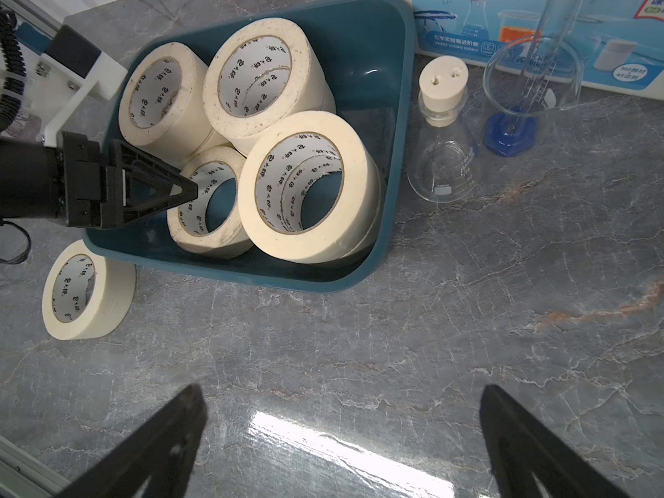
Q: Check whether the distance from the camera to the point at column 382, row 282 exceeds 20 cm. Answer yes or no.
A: Yes
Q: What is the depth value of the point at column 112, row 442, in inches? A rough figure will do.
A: Roughly 14 in from the viewpoint.
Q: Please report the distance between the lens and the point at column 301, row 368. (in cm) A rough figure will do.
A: About 28 cm from the camera.
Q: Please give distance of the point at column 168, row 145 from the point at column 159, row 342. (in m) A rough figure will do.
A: Straight line: 0.22 m.
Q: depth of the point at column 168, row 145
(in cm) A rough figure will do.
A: Somewhere near 31 cm.
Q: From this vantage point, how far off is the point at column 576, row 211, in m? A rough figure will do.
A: About 0.22 m from the camera.
